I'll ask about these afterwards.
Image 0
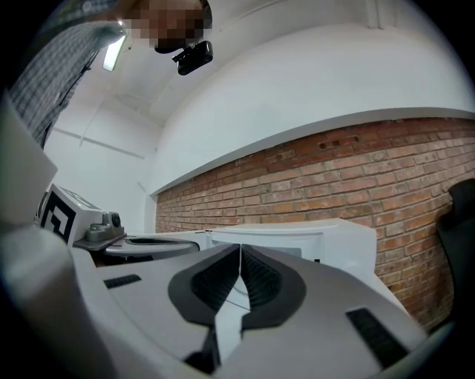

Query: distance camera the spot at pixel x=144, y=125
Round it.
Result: That's 1.88 m.
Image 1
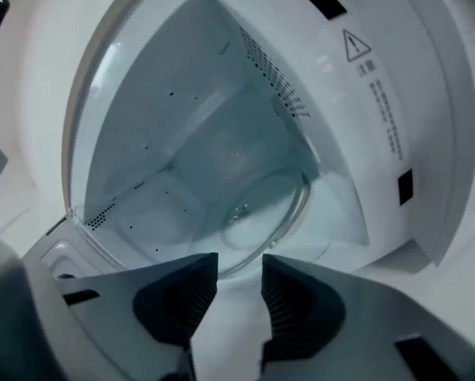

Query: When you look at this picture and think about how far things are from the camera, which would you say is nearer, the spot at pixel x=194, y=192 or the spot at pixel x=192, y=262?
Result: The nearer one is the spot at pixel x=192, y=262.
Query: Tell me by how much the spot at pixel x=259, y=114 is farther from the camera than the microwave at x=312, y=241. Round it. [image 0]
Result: The spot at pixel x=259, y=114 sits 0.43 m further back.
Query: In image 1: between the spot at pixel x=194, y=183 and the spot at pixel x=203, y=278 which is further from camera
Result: I'd go with the spot at pixel x=194, y=183.
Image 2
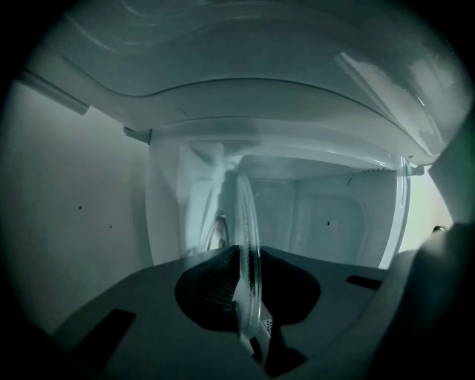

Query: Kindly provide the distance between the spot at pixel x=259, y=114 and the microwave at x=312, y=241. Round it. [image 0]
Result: The distance is about 0.72 m.
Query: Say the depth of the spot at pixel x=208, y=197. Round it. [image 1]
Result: Roughly 0.37 m from the viewpoint.
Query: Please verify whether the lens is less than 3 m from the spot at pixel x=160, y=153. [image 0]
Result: Yes.
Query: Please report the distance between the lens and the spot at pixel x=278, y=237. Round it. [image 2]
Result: Looks like 0.26 m.
